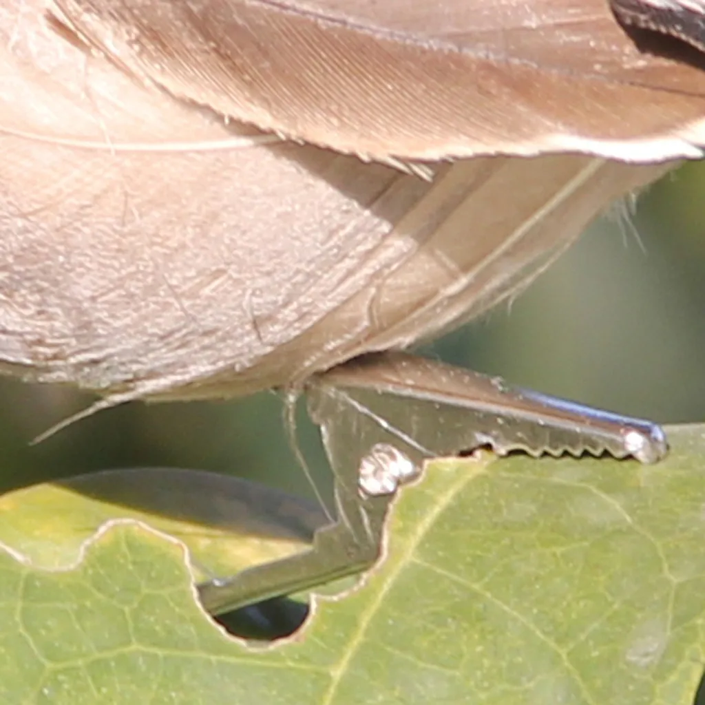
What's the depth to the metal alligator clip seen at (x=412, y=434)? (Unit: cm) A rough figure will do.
About 14 cm
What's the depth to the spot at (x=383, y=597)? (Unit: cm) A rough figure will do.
About 13 cm
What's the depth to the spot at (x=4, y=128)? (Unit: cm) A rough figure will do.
About 12 cm
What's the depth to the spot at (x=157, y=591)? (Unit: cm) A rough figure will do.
About 13 cm
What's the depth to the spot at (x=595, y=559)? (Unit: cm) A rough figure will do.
About 13 cm
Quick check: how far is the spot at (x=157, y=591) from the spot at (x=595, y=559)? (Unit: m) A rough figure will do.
About 0.03 m
